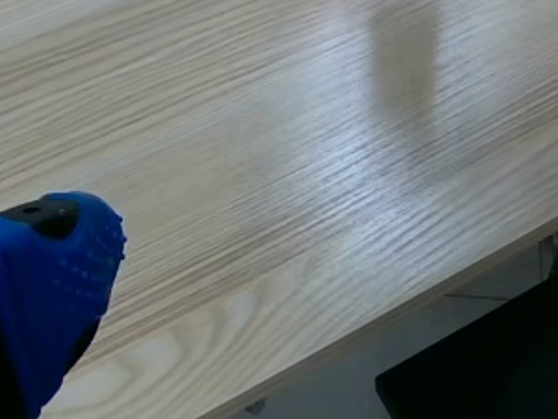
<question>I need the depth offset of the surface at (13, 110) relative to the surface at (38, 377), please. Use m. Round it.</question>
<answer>My estimate is 0.23 m.</answer>
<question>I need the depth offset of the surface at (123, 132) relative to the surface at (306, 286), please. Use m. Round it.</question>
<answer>My estimate is 0.04 m.</answer>
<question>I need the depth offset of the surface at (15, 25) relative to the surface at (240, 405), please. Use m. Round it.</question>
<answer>My estimate is 0.09 m.</answer>
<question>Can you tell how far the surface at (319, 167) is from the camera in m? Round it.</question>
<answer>0.30 m or so.</answer>
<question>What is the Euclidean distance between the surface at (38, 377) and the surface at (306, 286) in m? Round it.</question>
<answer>approx 0.18 m</answer>
